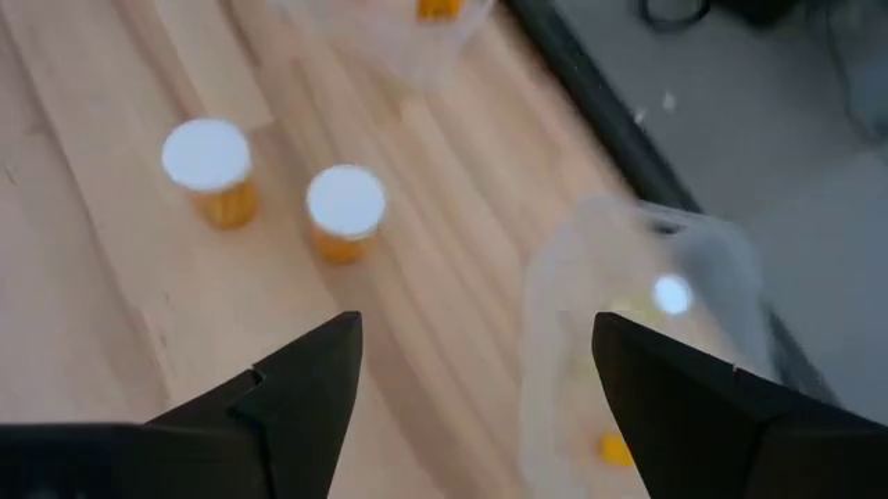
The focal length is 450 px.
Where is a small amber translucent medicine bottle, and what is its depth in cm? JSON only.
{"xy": [204, 158], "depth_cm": 24.5}
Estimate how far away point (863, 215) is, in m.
1.755
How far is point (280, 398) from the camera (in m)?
0.065
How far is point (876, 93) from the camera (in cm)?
185.2
